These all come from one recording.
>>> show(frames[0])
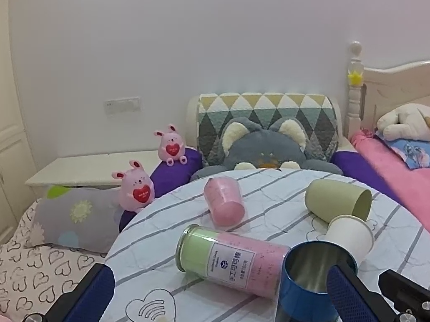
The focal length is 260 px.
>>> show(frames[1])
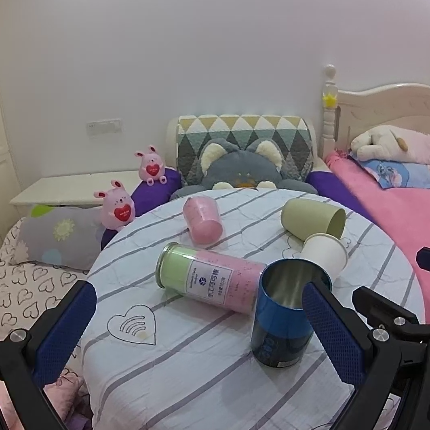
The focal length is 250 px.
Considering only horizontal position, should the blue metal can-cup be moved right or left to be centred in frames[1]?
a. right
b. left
b. left
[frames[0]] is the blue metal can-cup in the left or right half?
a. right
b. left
a. right
